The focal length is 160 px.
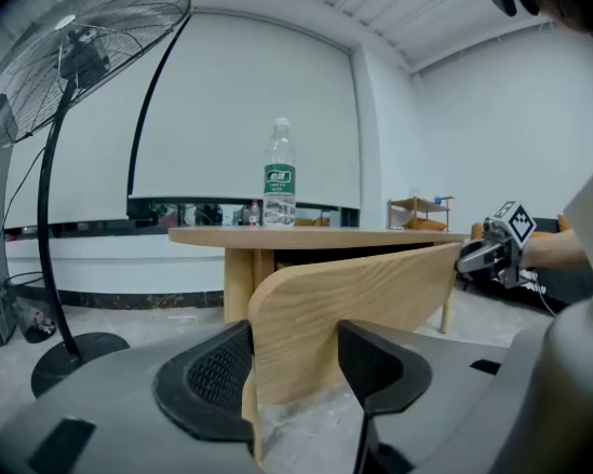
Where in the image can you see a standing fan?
(82, 42)

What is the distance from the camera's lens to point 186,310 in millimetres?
724

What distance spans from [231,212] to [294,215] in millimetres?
828

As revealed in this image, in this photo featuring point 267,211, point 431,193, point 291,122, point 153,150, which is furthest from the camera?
point 431,193

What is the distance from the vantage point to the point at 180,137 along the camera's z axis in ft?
2.633

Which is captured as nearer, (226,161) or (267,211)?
(267,211)

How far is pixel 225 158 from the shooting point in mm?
935

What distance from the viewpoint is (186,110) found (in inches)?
30.97

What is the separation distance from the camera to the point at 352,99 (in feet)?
4.307

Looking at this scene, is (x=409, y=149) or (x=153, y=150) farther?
(x=409, y=149)

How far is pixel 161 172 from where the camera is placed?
2.564 feet

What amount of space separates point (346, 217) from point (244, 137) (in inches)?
44.65

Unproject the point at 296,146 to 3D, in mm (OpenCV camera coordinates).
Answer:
(3, -675, 1125)

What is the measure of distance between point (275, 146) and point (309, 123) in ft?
3.726

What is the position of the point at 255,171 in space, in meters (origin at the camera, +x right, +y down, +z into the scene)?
(-0.271, -0.441, 1.025)

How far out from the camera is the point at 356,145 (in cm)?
136.2

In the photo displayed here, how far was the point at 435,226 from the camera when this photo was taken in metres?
1.168

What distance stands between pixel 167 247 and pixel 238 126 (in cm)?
87.6
